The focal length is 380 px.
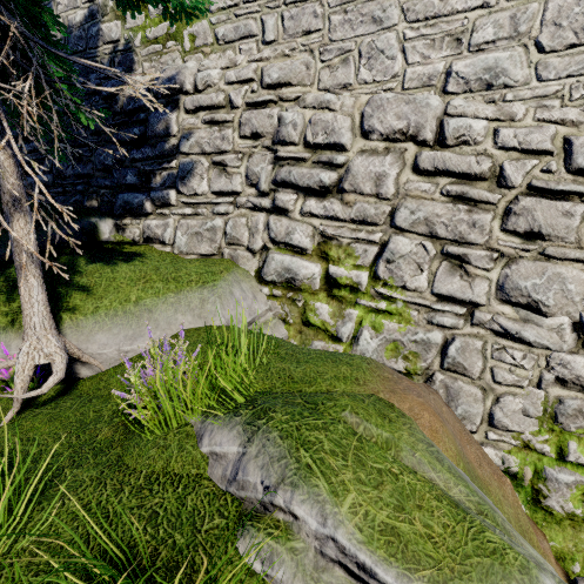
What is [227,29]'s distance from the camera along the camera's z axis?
19.2ft

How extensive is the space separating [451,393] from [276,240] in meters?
3.04

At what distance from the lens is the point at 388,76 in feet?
16.8

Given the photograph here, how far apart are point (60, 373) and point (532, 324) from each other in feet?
17.1

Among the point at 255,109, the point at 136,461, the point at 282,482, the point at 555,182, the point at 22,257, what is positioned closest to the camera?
the point at 282,482

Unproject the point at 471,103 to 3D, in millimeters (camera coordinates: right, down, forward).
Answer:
(2118, -2243, 4714)

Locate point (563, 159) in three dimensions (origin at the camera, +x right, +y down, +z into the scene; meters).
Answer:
(2.88, -1.42, 4.31)

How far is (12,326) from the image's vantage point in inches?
168

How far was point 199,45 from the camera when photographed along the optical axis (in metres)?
6.09

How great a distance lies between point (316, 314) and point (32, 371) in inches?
136

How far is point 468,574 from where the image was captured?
5.59ft

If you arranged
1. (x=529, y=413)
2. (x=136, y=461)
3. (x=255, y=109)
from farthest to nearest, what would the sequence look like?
(x=255, y=109), (x=529, y=413), (x=136, y=461)

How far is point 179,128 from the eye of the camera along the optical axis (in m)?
5.99

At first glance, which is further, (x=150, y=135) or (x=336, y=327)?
(x=150, y=135)

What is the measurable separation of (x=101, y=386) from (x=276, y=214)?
3.27 metres

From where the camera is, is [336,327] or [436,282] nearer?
[436,282]

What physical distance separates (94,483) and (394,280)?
395cm

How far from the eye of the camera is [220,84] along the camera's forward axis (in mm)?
5709

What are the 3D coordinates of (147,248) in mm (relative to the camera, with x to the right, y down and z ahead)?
(-2471, -740, 6200)

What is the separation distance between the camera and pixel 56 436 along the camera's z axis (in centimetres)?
311

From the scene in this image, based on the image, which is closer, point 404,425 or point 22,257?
point 404,425

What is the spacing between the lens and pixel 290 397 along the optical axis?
8.58 ft

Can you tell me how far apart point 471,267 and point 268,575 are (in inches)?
159
